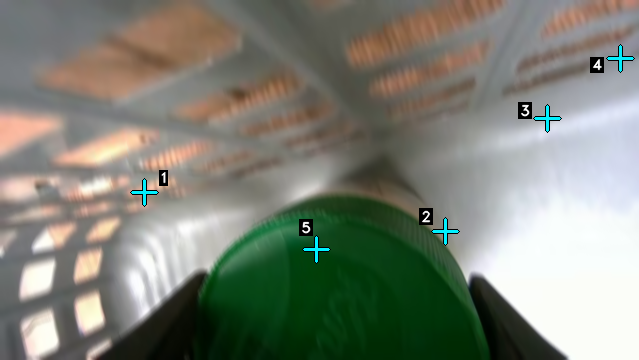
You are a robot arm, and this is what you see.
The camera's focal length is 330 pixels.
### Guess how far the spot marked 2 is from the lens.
Somewhere near 13.7 cm.

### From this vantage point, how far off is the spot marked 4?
Roughly 9.7 cm.

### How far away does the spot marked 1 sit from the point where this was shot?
13.6 cm from the camera.

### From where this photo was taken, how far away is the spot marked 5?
Somewhere near 7.1 cm.

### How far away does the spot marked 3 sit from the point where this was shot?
I'd estimate 11.8 cm.

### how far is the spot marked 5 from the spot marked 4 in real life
Approximately 10.8 cm.

